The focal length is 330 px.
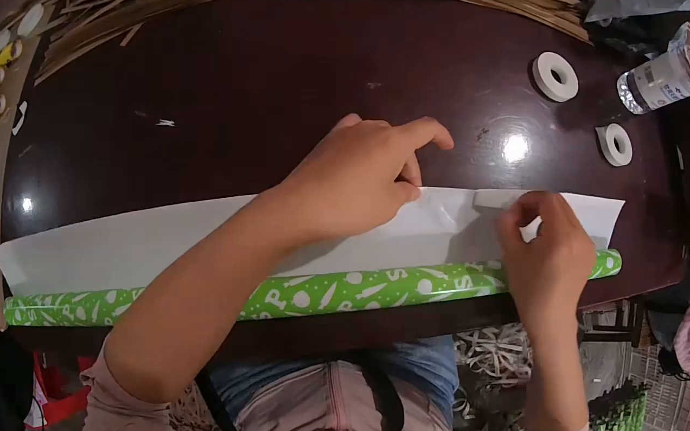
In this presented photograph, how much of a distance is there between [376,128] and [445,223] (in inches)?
4.48

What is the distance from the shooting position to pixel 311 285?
0.245m

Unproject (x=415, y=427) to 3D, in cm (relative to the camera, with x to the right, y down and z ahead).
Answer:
(7.1, 23.6, 31.2)

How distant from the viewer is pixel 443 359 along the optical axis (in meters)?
0.458

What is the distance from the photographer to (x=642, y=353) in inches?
38.29

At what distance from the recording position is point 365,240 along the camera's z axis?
0.277m

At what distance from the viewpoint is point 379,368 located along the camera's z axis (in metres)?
0.373

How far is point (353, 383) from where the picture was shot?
34.1 centimetres

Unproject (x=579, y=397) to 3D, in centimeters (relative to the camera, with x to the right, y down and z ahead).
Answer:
(23.0, 17.9, 23.4)

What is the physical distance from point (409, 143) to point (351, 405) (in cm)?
27.3

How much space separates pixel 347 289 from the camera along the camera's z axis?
244 mm

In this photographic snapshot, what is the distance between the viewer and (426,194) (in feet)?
0.900

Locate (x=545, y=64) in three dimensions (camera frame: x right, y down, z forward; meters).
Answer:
(0.215, -0.182, 0.302)

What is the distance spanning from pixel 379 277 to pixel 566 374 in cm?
19.3

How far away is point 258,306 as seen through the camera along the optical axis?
9.42 inches
